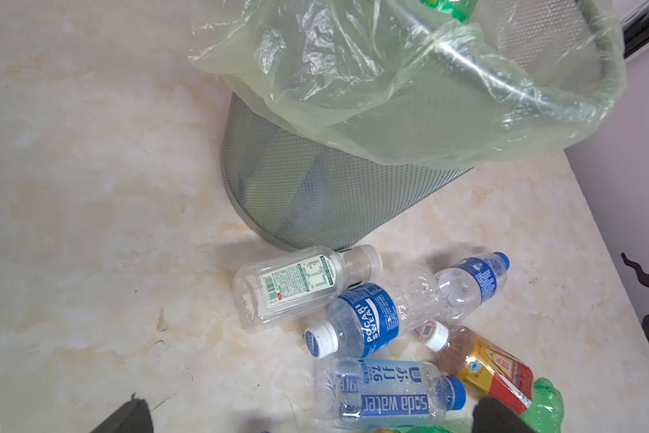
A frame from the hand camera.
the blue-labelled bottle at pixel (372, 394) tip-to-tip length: 0.16 m
